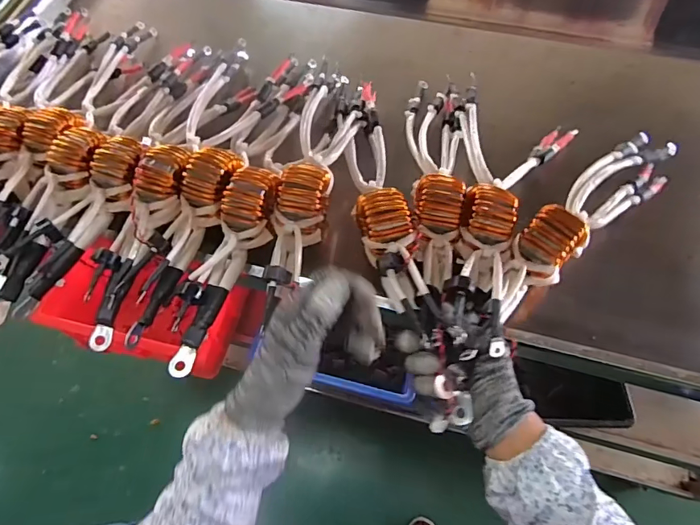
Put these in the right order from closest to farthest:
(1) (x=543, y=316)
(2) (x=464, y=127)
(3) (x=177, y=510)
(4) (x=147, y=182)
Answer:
(3) (x=177, y=510) < (4) (x=147, y=182) < (2) (x=464, y=127) < (1) (x=543, y=316)

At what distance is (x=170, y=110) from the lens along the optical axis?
58.9cm

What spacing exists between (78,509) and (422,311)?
1403 millimetres

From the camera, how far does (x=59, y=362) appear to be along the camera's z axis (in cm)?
142.7

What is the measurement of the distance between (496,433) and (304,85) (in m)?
0.466

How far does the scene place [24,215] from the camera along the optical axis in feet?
1.603

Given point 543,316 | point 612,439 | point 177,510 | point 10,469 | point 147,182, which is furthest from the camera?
point 10,469

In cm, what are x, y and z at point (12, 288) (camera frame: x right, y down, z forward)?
(-36.3, 2.8, 48.1)

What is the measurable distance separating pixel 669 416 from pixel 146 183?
91.2 centimetres

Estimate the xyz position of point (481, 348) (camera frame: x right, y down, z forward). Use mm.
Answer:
(114, 74, 389)

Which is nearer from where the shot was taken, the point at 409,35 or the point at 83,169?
the point at 83,169

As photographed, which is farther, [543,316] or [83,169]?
[543,316]

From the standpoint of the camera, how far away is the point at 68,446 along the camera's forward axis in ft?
4.496

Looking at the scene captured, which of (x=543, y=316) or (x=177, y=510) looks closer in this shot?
(x=177, y=510)

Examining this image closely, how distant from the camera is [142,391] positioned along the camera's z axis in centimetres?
138.0

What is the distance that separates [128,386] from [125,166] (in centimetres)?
110.4

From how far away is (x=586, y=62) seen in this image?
2.242 ft

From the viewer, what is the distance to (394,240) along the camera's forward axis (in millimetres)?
459

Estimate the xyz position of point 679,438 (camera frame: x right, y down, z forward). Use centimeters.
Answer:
(58.1, 31.0, 79.0)

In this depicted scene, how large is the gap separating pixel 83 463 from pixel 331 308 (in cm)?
140.8

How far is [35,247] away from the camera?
49.8 cm

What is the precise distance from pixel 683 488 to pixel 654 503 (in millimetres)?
356

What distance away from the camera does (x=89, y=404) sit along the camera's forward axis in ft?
4.575
